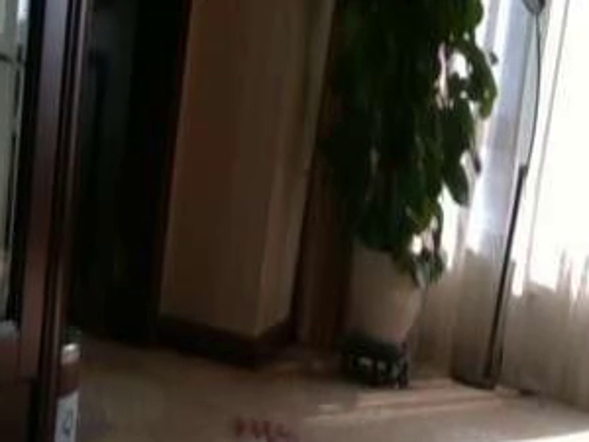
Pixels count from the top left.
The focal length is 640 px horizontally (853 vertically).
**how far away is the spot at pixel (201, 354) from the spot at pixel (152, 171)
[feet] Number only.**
1.9

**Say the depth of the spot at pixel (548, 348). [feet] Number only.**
10.0

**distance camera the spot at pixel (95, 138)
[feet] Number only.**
8.1

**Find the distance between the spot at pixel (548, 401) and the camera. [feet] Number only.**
9.6

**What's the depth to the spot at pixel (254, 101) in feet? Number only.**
8.2

